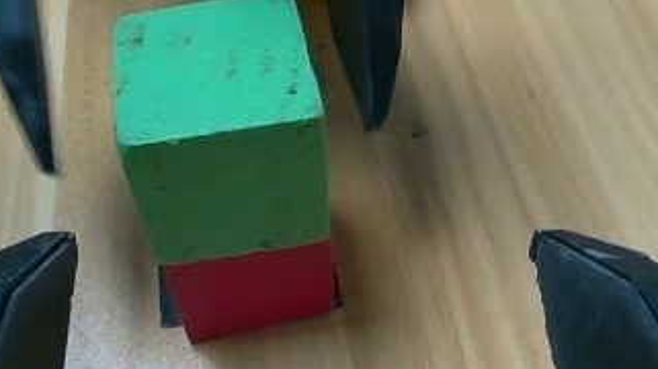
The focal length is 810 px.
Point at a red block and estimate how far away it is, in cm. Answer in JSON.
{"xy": [261, 290], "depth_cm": 20.1}
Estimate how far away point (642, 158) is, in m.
0.24
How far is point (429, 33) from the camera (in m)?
0.28
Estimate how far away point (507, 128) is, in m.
0.25
